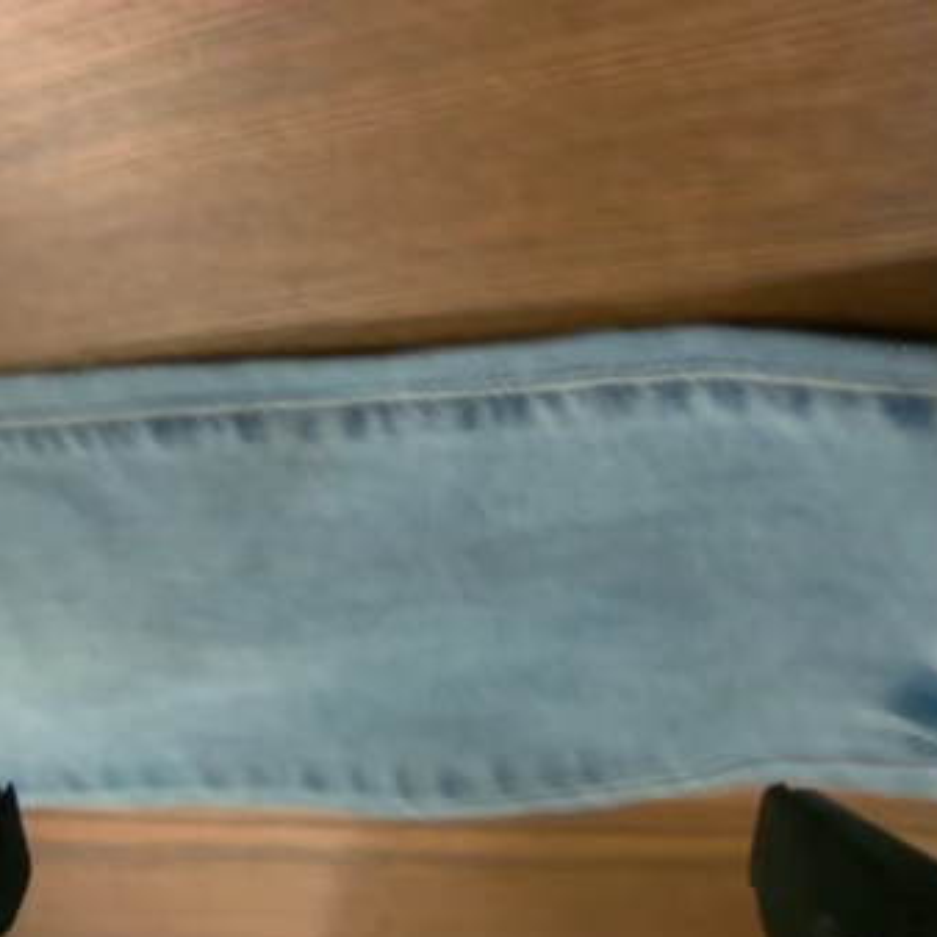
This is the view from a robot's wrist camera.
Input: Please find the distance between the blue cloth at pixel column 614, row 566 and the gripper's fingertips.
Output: around 0.146 m
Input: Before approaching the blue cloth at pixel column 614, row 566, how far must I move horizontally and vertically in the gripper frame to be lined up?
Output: 0.056 m to the right and 0.040 m down
